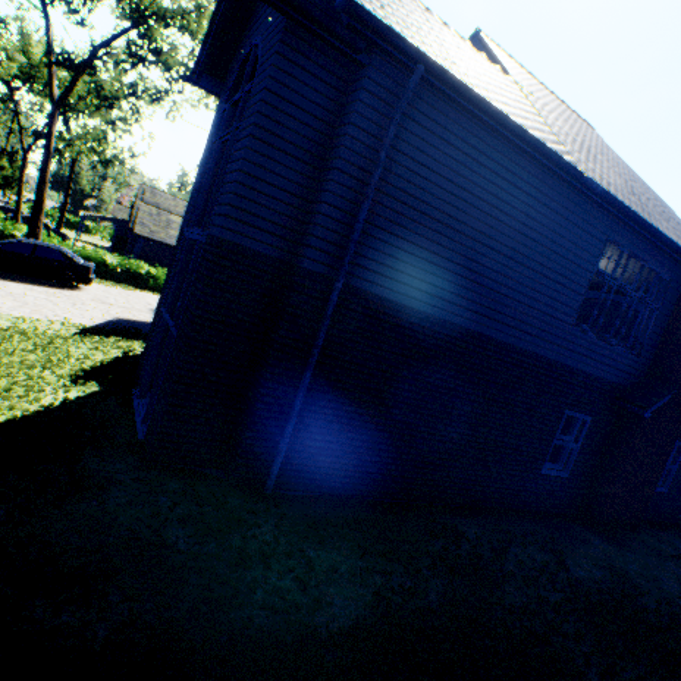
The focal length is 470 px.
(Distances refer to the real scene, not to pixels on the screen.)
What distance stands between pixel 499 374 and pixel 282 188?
5436mm

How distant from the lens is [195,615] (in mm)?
4741

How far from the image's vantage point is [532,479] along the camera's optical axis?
412 inches

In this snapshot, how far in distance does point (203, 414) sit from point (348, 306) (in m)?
2.83

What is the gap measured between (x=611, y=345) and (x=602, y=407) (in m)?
1.57

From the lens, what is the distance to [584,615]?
22.8ft

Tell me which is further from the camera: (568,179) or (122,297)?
(122,297)

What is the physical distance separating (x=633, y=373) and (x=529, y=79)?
8.45 meters

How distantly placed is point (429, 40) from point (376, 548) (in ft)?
26.1

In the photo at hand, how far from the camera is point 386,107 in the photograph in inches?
274

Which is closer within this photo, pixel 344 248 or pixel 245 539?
pixel 245 539

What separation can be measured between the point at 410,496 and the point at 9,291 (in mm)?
16131

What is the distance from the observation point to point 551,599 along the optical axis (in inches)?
278

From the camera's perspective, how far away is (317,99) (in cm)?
705

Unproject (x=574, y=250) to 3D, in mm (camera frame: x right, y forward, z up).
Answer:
(4769, 9279, 1835)

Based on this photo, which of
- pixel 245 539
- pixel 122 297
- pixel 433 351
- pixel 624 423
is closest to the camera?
pixel 245 539

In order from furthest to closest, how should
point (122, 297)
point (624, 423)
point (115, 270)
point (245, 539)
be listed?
point (115, 270)
point (122, 297)
point (624, 423)
point (245, 539)

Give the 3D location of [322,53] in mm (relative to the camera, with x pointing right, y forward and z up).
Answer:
(-248, 6930, 4140)

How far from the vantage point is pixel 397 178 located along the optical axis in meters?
7.29

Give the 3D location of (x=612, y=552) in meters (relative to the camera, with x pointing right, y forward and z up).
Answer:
(5.92, 9.70, -4.61)

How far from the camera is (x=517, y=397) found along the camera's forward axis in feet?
31.5

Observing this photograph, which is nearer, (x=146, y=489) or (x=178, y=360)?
(x=146, y=489)

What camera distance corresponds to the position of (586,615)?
6973mm
